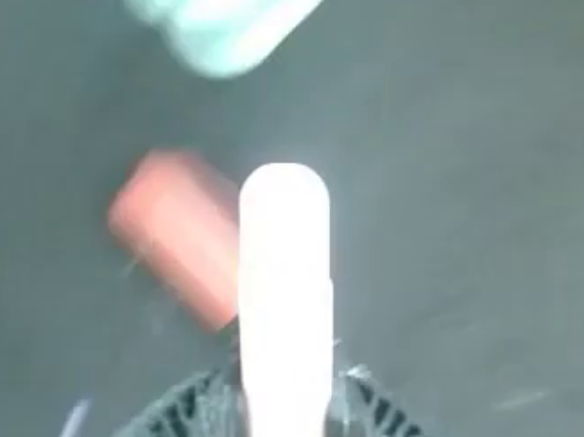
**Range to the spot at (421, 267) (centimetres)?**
I'd estimate 21.9cm.

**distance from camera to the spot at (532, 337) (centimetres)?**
About 21.9cm.

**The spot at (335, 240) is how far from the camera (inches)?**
8.6in.

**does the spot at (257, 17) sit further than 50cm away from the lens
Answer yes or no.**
No.

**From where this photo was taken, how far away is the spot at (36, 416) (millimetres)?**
That's 207mm.

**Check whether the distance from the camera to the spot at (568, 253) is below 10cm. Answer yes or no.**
No.

